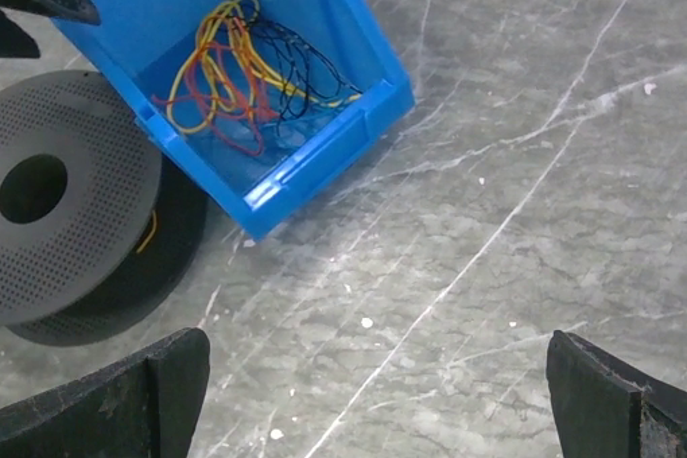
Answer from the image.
Sideways, where's the dark grey two-disc spool near [57, 214] compared to the fingertips in millimetres? Digits only. Count right as positive.
-228
How much further along its pointing direction must the tool tip go to reach the level of the dark grey two-disc spool near [57, 214] in millimetres? Digits only.
203
